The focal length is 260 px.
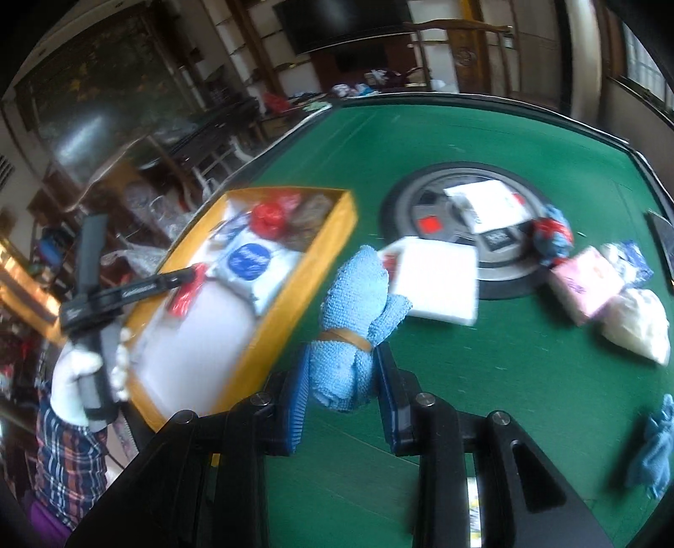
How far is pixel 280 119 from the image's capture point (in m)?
2.21

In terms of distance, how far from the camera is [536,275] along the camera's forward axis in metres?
0.20

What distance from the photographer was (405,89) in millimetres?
1597

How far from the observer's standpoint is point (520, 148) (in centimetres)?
31.1

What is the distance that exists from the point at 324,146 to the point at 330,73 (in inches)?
93.57

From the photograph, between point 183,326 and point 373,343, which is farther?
point 183,326

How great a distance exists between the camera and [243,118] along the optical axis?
1549 mm

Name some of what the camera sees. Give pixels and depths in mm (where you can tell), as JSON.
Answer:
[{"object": "white pack", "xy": [438, 283], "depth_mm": 198}, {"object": "white bag", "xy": [640, 325]}, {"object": "green table", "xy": [527, 380], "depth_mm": 152}, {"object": "rolled blue towel", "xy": [354, 321], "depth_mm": 109}, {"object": "pink pack", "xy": [586, 283]}, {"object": "red-blue cloth ball", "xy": [552, 236], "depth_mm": 178}]

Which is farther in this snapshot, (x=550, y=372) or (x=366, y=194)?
(x=366, y=194)

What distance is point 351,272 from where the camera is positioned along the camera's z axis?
0.12 m

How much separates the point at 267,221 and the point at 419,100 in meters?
0.50

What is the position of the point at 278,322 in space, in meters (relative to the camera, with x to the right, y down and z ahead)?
(-0.052, 0.031, 0.216)

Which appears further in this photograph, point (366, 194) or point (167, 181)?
point (167, 181)

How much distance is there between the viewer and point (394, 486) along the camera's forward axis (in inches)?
5.53

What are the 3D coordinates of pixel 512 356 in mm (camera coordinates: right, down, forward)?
(138, 56, 168)

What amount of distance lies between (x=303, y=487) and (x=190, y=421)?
14.5 cm

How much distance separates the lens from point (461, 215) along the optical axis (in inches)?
10.22

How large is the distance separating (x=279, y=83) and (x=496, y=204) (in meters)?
3.08
